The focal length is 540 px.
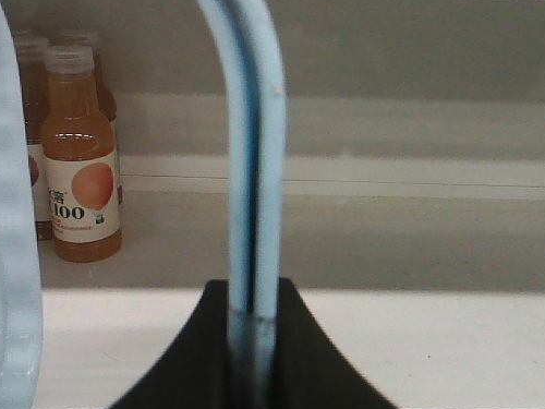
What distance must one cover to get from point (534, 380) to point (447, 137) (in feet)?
1.075

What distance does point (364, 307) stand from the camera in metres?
0.467

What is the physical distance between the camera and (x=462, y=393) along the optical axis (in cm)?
38.2

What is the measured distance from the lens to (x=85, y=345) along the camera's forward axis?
16.43 inches

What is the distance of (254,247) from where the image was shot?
0.096 meters

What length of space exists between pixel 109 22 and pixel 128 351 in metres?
0.349

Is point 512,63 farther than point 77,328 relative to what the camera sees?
Yes

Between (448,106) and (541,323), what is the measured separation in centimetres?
27.7

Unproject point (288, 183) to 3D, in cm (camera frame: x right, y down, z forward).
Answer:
(2.0, -2.5, 65.4)

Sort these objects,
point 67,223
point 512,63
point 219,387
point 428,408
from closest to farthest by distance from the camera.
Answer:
point 219,387
point 428,408
point 67,223
point 512,63

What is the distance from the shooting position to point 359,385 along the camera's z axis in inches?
3.21

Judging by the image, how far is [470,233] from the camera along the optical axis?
1.919 feet

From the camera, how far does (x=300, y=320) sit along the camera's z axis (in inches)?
3.96

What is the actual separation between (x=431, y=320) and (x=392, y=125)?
26.8 centimetres

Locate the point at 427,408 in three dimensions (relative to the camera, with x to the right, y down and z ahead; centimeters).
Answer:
(10.3, 13.5, 37.1)

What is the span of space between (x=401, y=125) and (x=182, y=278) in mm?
321

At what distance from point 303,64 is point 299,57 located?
0.033ft

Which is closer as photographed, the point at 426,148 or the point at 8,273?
the point at 8,273

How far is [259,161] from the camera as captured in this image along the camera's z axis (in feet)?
0.304

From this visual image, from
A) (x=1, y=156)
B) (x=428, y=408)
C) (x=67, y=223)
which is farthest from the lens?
(x=67, y=223)

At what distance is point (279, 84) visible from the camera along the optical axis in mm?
89

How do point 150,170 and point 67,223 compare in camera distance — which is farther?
point 150,170

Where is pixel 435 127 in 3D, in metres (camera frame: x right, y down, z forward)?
(0.193, -0.092, 0.646)
